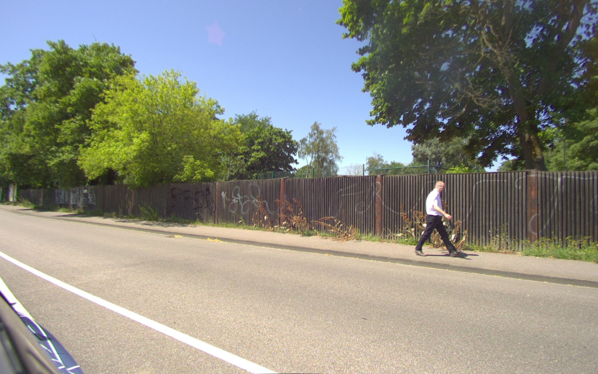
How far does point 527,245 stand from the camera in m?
7.74

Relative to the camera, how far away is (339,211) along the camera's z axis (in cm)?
1089

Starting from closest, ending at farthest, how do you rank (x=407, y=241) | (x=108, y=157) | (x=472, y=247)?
(x=472, y=247)
(x=407, y=241)
(x=108, y=157)

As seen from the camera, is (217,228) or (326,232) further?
(217,228)

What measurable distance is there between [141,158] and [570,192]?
17816mm

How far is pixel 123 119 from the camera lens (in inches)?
623

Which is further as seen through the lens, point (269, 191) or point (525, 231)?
point (269, 191)

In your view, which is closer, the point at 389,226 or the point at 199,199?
the point at 389,226

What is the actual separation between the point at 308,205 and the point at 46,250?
8087 mm

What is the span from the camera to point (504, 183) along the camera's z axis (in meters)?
8.13

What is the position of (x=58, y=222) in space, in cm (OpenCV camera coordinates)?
(-1407, 211, 1852)

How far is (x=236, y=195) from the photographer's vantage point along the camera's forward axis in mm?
13959

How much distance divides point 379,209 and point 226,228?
22.6 feet

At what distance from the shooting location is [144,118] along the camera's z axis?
1559 centimetres

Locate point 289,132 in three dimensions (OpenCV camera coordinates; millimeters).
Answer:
(-1060, -11403, 68932)

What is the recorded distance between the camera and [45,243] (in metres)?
10.1

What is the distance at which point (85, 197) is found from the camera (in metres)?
23.5

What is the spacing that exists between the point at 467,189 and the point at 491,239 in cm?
140

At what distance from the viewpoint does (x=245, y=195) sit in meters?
13.7

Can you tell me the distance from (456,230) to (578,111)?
8.03 meters

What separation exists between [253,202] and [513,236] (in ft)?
30.0

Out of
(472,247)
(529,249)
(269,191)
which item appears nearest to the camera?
(529,249)

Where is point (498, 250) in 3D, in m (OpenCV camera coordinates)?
(5.24, 1.61, 7.97)
